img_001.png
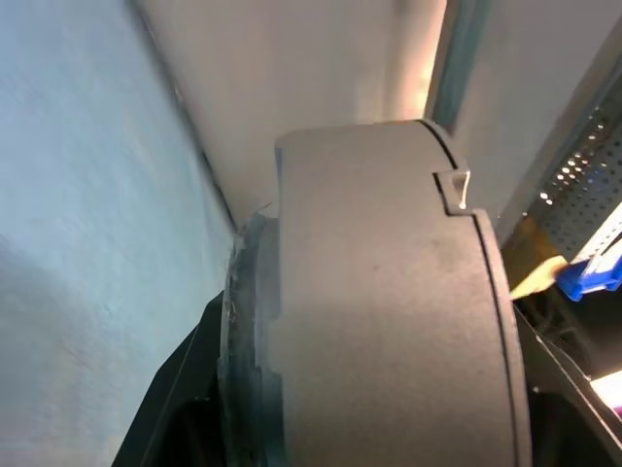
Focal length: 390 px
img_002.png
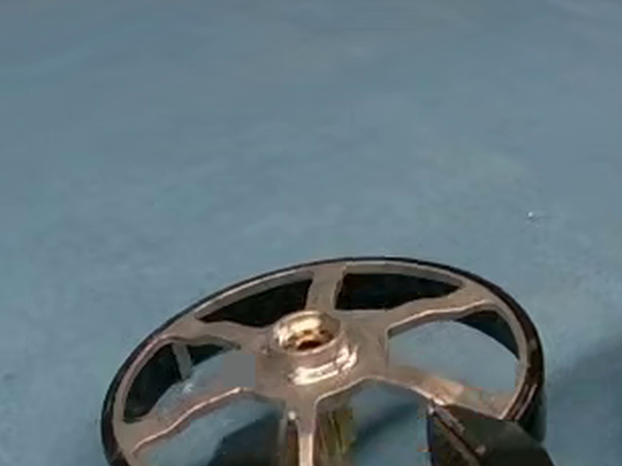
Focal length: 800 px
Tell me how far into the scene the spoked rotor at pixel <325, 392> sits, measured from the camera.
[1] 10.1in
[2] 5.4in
2
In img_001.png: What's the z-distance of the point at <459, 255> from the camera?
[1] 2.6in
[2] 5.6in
1
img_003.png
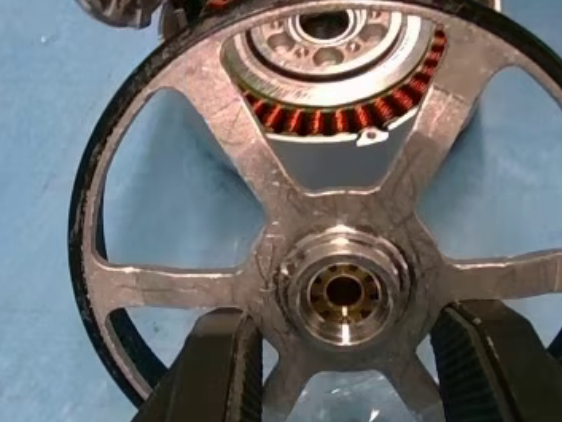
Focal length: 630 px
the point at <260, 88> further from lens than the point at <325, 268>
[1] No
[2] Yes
2
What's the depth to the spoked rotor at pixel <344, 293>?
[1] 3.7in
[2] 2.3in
1
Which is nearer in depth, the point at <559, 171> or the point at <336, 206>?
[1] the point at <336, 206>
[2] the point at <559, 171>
1
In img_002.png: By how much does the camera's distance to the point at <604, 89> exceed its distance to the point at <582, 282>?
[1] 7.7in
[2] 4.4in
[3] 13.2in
2
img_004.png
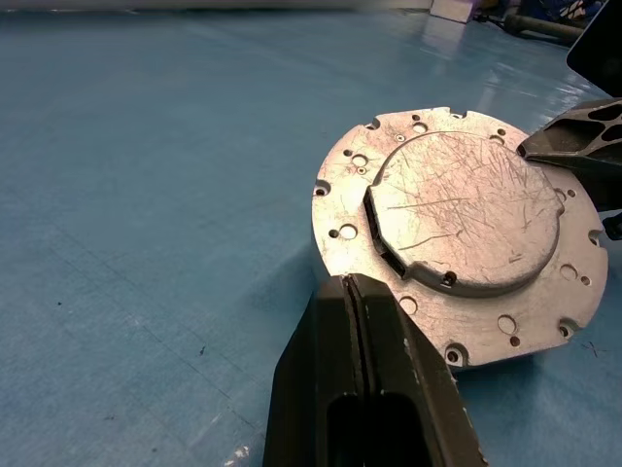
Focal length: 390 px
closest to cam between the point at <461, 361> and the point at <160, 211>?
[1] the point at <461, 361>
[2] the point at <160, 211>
1
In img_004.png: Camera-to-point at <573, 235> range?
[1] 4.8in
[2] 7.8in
1
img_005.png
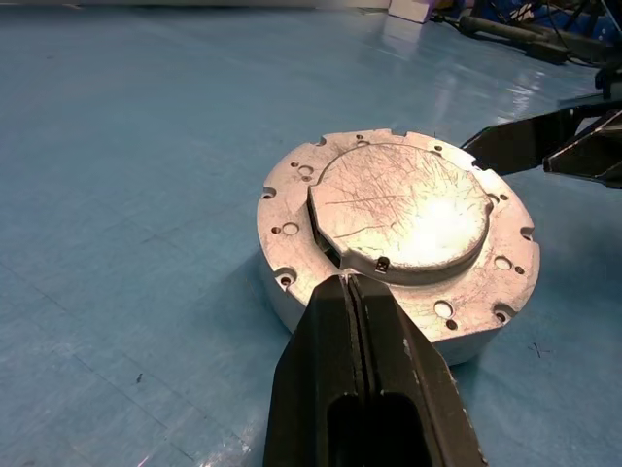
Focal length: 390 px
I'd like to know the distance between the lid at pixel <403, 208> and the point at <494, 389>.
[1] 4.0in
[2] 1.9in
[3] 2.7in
3
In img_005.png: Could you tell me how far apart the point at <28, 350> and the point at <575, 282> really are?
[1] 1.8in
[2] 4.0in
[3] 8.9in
3
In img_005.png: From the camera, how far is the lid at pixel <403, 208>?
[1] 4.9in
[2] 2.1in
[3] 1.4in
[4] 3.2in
1
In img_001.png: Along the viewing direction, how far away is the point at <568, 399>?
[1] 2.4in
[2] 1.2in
1
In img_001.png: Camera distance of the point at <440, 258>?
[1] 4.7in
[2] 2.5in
2
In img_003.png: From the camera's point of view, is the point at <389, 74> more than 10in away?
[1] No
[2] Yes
1
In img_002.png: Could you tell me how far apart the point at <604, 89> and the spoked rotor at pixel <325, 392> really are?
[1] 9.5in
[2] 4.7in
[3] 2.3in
1
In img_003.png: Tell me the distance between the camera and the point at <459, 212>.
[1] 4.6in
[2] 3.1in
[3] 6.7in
3
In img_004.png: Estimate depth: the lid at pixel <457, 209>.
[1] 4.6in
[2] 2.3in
1
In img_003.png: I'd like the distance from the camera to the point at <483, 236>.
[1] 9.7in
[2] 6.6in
2
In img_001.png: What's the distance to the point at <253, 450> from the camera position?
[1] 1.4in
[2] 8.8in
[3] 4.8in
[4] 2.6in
4
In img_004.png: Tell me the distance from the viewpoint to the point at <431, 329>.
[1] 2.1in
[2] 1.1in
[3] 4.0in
3
